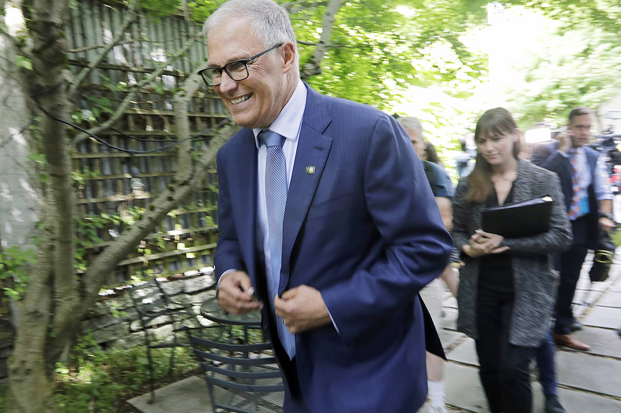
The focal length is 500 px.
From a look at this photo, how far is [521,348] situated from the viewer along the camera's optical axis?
8.96 ft

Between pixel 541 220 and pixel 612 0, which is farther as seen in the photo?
pixel 612 0

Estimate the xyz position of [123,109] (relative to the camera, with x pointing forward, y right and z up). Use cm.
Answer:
(449, -166, 86)

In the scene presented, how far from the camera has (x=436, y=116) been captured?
6001 millimetres

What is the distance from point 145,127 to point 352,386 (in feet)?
16.7

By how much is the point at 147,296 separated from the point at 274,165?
3.53 meters

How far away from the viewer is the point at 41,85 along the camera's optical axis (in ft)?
8.14

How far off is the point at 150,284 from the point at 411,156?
4.11 meters

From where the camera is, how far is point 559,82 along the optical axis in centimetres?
2342

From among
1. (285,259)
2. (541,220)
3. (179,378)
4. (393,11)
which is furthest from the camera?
(393,11)

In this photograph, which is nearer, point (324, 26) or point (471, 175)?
point (471, 175)

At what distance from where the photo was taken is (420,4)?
556 cm

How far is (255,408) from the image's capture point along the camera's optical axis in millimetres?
2995

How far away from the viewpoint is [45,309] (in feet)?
10.5

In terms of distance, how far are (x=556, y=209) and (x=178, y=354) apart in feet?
12.9

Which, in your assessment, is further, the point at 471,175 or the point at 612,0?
the point at 612,0

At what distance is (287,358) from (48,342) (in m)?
2.31

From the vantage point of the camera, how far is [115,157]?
18.5 ft

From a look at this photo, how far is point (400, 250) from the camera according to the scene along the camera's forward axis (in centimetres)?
146

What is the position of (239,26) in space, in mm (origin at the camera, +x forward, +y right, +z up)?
(1548, -218, 552)

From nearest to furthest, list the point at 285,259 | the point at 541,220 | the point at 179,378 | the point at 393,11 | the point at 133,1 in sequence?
the point at 285,259
the point at 541,220
the point at 133,1
the point at 179,378
the point at 393,11

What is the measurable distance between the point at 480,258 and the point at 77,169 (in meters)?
4.15

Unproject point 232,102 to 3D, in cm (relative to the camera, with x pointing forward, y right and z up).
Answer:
(165, -26, 34)
